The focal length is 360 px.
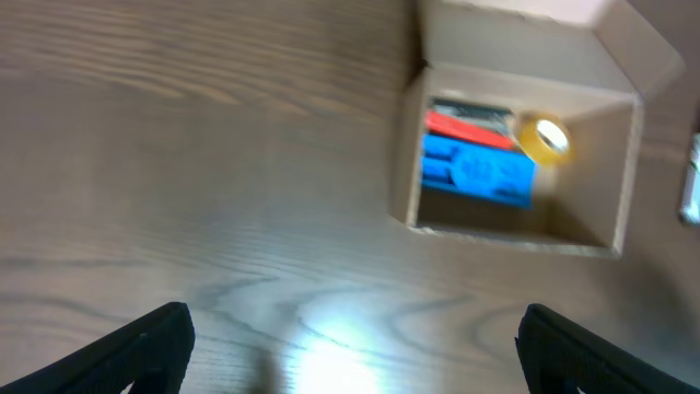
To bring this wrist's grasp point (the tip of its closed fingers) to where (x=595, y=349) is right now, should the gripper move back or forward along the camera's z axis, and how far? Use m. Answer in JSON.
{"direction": "back", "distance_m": 0.028}

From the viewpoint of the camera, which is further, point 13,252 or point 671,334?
point 671,334

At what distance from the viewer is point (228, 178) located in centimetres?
38.4

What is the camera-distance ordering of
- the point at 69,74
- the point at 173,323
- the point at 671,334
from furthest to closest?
1. the point at 671,334
2. the point at 69,74
3. the point at 173,323

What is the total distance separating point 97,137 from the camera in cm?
37.3

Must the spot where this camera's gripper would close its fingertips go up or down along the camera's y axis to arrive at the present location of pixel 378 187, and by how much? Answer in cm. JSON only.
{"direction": "up", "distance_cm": 4.4}

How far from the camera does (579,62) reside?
330 mm

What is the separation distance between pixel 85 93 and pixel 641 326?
2.240 ft

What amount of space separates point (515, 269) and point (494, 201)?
0.273 ft

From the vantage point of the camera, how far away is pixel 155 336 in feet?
0.263

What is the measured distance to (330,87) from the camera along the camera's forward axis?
387mm

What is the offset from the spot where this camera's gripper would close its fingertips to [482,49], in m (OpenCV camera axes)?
(0.118, -0.166, 0.222)

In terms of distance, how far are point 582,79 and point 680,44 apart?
8.57 inches

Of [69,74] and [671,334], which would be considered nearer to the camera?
[69,74]

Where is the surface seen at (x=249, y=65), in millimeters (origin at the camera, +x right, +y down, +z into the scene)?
(-110, -142, 380)

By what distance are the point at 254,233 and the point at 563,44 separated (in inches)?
14.67

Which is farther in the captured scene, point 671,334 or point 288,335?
point 671,334

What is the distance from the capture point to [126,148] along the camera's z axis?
376 mm

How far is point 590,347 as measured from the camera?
6.8 centimetres

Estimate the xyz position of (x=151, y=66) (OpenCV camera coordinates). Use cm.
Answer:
(-21.4, -13.9, 37.4)

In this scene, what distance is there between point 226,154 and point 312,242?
0.132 metres

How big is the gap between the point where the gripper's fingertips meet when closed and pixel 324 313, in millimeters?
317

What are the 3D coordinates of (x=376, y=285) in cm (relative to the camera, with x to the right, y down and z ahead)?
(2.7, 9.8, 39.9)

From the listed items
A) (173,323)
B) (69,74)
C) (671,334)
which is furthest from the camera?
(671,334)

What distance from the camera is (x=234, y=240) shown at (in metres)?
0.387

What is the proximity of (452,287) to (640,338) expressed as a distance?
0.241 meters

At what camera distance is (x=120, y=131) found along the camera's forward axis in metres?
0.375
